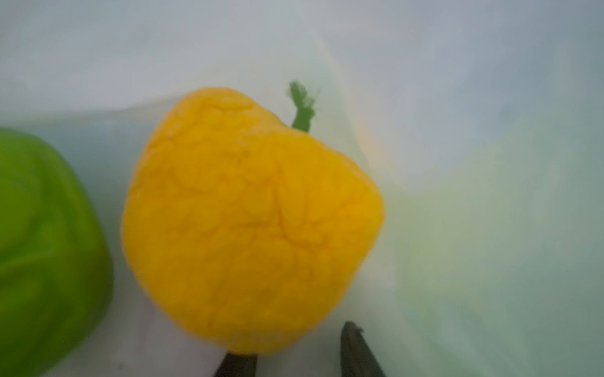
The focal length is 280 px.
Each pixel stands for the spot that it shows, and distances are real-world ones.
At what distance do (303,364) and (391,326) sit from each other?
0.118 ft

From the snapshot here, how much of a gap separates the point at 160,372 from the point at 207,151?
7.7 centimetres

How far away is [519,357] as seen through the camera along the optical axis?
4.33 inches

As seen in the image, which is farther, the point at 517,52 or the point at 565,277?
the point at 517,52

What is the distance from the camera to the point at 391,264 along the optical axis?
0.118m

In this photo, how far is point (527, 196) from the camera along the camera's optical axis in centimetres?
13.6

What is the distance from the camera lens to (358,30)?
152 millimetres

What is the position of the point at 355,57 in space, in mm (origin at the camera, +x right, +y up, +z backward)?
(29, 66, -147)

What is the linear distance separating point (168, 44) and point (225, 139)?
0.107m

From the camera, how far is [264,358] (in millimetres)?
97

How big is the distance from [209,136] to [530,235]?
14.8cm

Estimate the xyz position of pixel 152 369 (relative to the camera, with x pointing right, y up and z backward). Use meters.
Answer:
(-0.050, -0.057, -0.094)

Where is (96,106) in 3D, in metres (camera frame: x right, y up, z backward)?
(-0.091, 0.034, -0.120)

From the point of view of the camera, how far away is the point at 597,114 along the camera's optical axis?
0.151m

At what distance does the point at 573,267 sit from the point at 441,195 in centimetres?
6.4

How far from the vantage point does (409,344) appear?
4.20 inches

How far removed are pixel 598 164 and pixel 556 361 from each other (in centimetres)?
9.7

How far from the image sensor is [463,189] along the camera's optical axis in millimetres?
133

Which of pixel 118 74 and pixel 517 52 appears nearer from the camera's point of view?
pixel 118 74

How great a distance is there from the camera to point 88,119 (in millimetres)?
117

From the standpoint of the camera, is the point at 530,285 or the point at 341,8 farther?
the point at 341,8
